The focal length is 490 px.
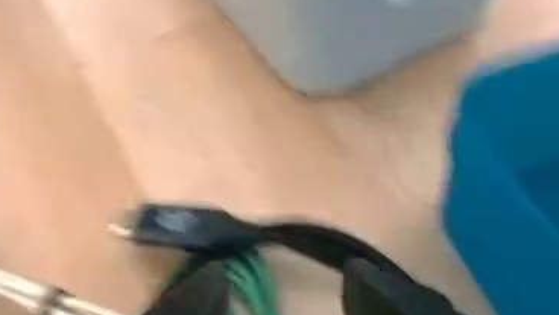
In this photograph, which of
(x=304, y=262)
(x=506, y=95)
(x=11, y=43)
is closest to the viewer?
(x=506, y=95)

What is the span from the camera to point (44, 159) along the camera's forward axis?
0.808 feet

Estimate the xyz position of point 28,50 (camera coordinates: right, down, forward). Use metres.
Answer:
(-0.157, -0.066, 0.296)

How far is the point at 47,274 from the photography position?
8.21 inches

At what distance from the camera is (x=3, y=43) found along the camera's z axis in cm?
30.2

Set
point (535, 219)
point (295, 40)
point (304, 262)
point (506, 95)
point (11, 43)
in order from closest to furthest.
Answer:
point (535, 219)
point (506, 95)
point (304, 262)
point (295, 40)
point (11, 43)

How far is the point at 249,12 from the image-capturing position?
0.817 ft

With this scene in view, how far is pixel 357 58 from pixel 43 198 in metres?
0.170

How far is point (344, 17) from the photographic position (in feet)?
0.733

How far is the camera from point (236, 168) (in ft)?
0.775

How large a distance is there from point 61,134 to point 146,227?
96 mm

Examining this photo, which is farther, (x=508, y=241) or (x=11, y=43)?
(x=11, y=43)

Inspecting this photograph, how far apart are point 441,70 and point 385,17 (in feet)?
0.168

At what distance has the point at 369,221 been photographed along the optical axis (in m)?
0.216

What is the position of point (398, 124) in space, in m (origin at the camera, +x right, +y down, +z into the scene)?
(0.057, -0.016, 0.245)

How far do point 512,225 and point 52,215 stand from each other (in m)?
0.195

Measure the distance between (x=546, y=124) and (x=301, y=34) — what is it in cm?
10.8

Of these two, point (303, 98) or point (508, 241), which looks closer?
point (508, 241)

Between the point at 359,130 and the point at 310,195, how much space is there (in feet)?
0.145

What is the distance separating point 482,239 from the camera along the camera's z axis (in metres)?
0.175

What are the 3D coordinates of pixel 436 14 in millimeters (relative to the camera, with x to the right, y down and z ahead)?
(75, -68, 246)

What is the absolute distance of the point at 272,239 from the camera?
0.189 m

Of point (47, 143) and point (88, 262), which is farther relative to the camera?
point (47, 143)
